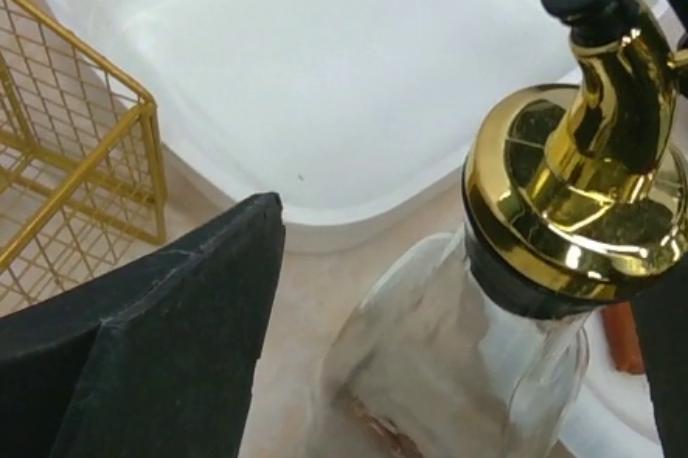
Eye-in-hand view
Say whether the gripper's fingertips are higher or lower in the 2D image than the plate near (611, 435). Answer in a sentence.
In the 2D image, the gripper's fingertips appear higher than the plate near (611, 435).
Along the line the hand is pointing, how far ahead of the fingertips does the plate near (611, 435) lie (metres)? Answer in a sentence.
Looking down the gripper's axis, the fingertips are behind the plate near (611, 435) by 0.008 m.
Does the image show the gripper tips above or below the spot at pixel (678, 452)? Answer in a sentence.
In the image, the gripper tips are above the spot at pixel (678, 452).
